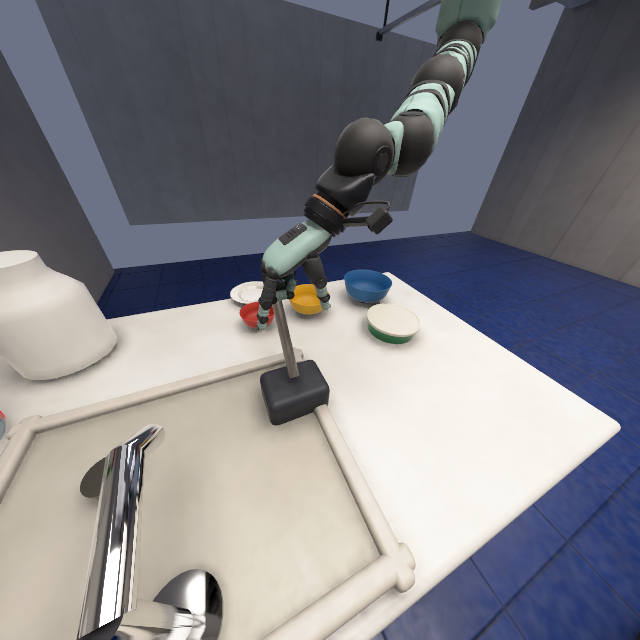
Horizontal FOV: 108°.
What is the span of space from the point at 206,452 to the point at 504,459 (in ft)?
1.85

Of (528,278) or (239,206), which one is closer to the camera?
(528,278)

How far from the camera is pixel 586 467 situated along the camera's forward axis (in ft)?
4.19

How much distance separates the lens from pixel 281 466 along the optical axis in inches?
15.90

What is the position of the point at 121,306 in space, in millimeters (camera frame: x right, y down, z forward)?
(-1956, -133, 2285)

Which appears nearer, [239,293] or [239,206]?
[239,293]

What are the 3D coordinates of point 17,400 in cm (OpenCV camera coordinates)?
(-65.3, 17.4, 50.1)

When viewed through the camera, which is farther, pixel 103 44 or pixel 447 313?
pixel 103 44

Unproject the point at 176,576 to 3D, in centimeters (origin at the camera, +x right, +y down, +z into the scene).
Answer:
(-18.1, 32.3, 29.2)

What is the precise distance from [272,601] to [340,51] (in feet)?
21.61

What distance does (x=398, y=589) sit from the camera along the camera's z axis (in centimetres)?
29.2

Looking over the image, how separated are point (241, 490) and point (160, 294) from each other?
2.71m

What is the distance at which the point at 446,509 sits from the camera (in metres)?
0.38

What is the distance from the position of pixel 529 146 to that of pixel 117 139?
682.9 centimetres

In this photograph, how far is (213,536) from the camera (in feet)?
1.08

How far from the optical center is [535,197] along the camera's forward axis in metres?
4.02

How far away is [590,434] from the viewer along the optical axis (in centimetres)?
50.0

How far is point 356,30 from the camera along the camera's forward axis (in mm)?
4166

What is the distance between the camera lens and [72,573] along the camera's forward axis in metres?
0.29

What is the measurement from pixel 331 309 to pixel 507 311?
2.65 metres

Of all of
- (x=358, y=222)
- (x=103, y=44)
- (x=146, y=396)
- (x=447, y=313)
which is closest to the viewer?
(x=358, y=222)

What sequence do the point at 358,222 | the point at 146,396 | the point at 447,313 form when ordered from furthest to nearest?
the point at 447,313 > the point at 146,396 > the point at 358,222

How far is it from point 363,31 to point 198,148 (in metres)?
3.68
